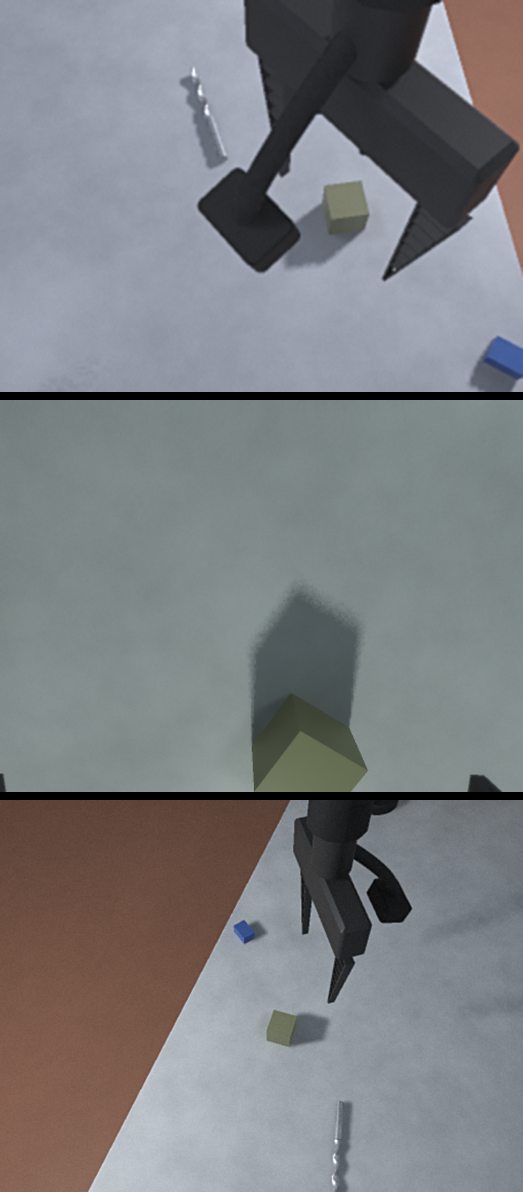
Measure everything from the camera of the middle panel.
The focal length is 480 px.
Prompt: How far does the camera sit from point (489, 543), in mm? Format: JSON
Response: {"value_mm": 212}

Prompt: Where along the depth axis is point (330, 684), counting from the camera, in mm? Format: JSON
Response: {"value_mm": 225}

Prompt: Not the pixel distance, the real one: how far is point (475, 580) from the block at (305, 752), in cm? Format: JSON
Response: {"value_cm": 10.6}

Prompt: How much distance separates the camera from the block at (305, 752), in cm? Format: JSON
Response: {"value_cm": 19.5}

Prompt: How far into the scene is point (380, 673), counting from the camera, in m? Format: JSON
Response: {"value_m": 0.225}

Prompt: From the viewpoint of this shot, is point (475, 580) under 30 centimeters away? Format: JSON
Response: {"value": true}

